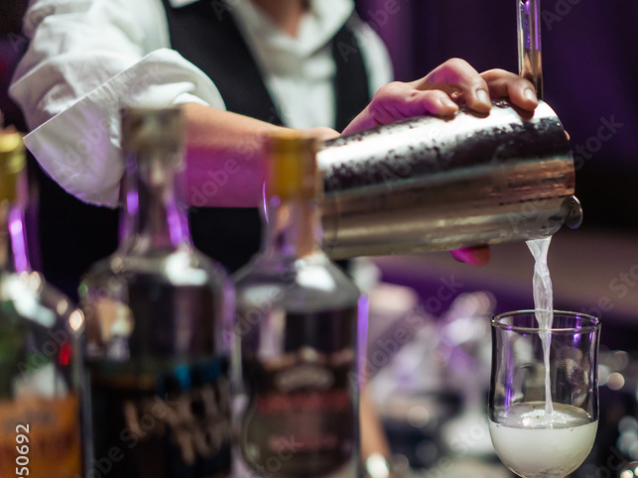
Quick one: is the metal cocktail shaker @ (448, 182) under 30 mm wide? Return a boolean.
False
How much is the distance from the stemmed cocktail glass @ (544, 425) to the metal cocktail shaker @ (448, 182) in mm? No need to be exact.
About 169 mm.
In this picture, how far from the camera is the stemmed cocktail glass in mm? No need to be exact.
The camera is 907 mm from the stemmed cocktail glass.
